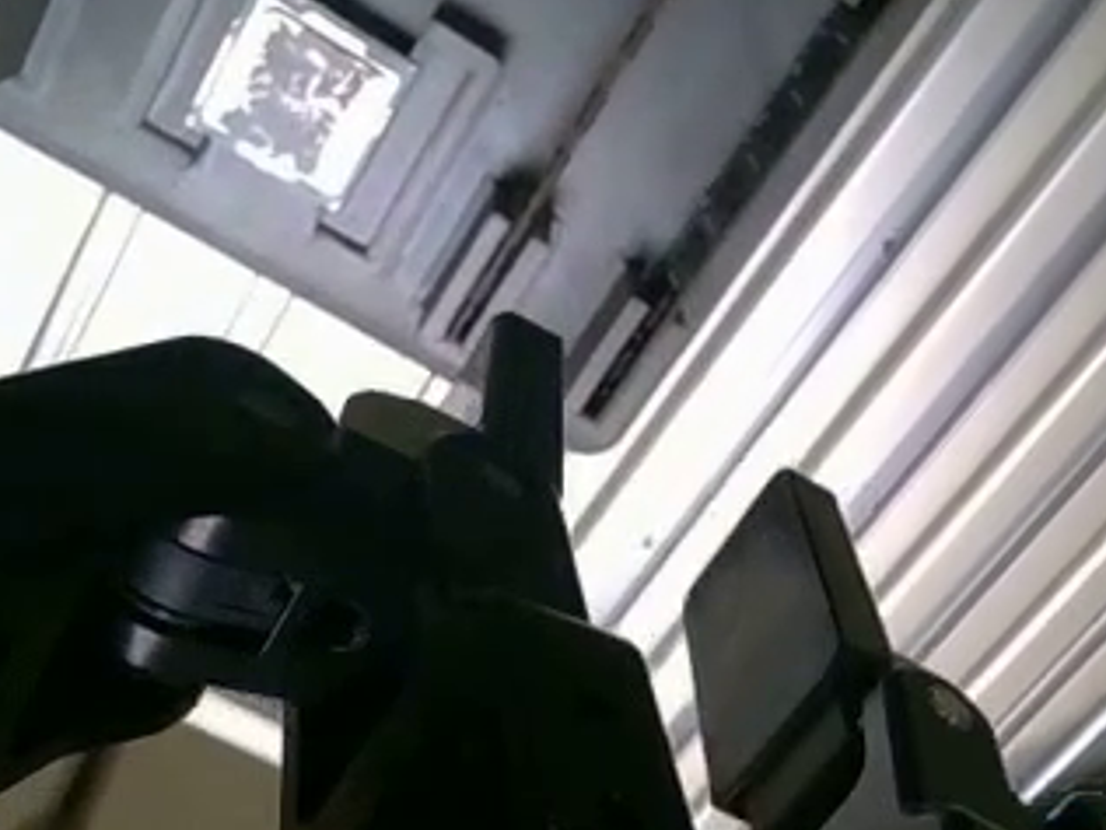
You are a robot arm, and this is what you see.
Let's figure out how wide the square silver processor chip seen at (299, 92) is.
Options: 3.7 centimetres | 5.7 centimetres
3.7 centimetres
